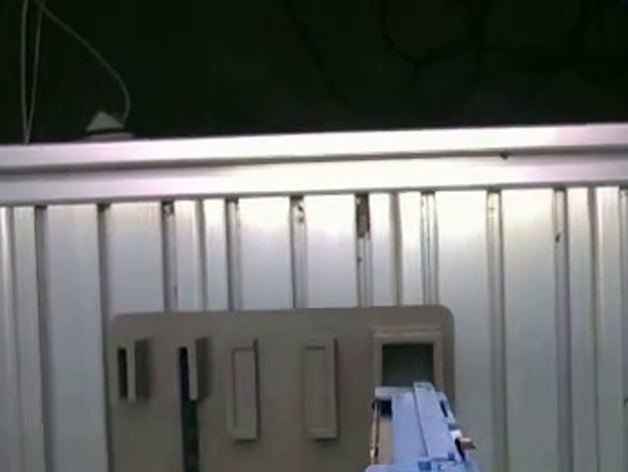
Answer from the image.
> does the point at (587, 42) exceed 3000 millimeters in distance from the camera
No
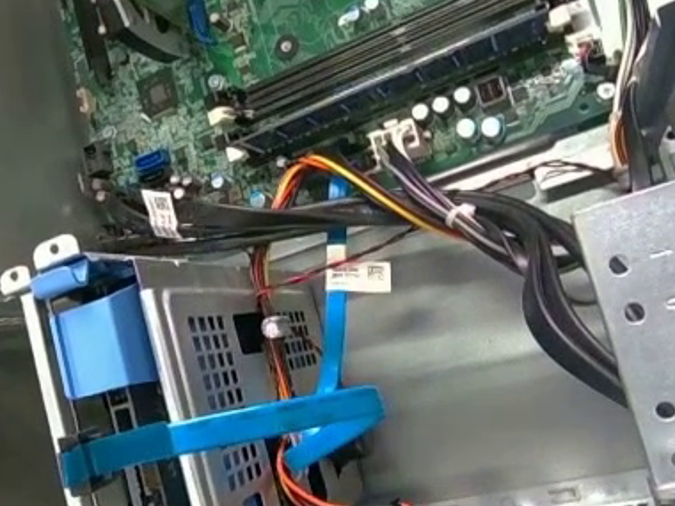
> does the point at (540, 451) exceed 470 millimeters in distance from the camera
No
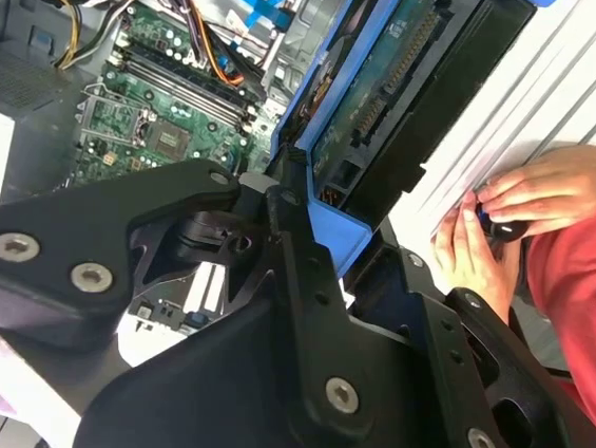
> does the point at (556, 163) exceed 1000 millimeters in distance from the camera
No
